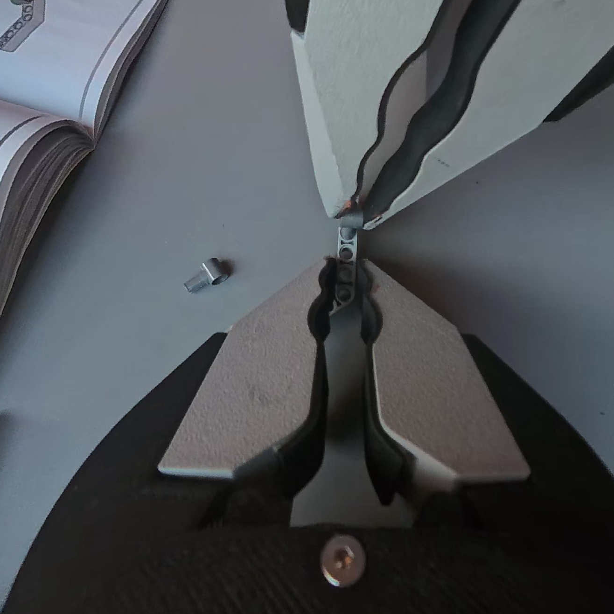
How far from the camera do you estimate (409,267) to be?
0.156 metres

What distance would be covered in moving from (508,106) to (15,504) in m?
0.187

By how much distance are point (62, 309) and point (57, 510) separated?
10.3 centimetres

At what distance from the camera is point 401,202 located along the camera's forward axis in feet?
0.363

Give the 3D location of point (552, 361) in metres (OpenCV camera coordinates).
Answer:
(0.104, 0.023, 0.148)

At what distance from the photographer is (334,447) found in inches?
5.52

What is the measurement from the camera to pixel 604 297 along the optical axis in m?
0.154

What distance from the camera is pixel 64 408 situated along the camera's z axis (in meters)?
0.143

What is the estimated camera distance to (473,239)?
0.159 metres

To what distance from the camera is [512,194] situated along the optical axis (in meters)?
0.164

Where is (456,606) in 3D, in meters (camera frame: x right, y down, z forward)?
(0.019, 0.036, 0.045)

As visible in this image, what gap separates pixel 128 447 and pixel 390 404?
1.94 inches

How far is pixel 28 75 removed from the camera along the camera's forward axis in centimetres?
16.3

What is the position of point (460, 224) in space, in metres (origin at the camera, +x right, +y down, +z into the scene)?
(0.070, -0.037, 0.161)

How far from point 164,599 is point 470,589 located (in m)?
0.038

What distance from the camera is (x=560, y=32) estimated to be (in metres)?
0.067
